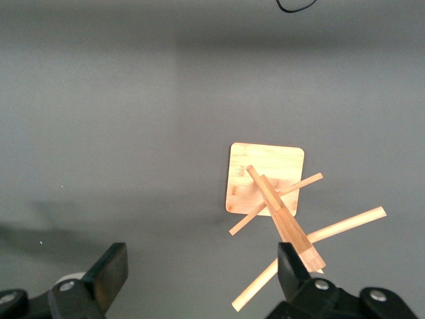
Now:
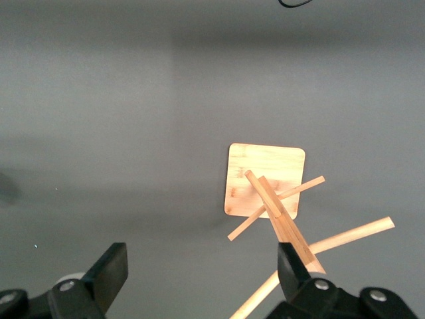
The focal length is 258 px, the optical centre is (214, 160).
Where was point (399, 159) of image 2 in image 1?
[395, 158]
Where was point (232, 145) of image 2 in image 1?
[233, 144]
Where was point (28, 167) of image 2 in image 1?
[35, 165]
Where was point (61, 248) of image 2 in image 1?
[65, 244]
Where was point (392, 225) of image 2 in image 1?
[384, 214]
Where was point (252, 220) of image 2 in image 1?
[252, 216]
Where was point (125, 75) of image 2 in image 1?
[131, 76]
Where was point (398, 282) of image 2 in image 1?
[396, 279]
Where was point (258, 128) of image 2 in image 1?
[259, 128]
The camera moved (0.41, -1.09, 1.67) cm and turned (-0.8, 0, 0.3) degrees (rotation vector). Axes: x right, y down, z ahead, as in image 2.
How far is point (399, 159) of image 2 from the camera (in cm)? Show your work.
Match in image 1: (395, 158)
Lens distortion: small
Corrected for the turn = (395, 158) rotated by (0.8, 0, -0.3) degrees = (395, 153)
Disparity in y = 153 − 159 = -6 px, too small to triangulate
Depth by eye ≈ 55.4 cm
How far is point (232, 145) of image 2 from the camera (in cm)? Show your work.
Match in image 1: (233, 144)
Lens distortion: small
Corrected for the turn = (233, 144) rotated by (0.8, 0, -0.3) degrees = (233, 140)
Disparity in y = 140 − 145 = -5 px, too small to triangulate
Depth by eye ≈ 54.9 cm
